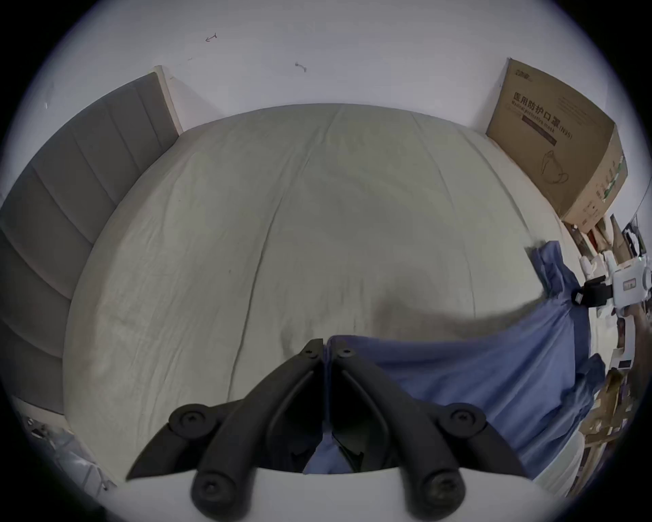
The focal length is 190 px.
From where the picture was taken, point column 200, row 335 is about 17.8 centimeters away.
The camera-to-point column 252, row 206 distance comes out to 27.6 centimeters.
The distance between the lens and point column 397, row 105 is 59.8 centimeters.
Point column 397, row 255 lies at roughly 22.7 centimeters from the camera.
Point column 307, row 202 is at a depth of 27.6 centimeters.
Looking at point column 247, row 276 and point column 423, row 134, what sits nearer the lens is point column 247, row 276.
